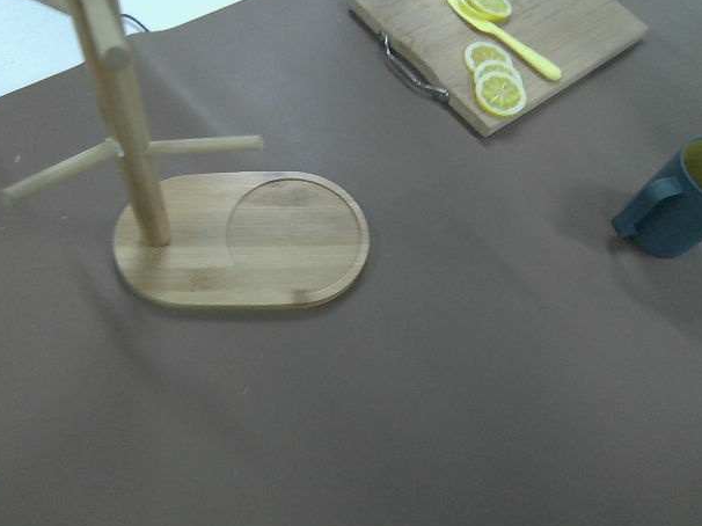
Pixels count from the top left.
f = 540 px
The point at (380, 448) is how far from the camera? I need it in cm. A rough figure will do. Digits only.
41
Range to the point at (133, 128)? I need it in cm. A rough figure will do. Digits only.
33
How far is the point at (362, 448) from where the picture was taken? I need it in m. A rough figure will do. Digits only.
0.41
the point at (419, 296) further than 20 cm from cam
yep
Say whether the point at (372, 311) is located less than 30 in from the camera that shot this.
yep
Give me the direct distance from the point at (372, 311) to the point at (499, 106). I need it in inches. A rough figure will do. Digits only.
11
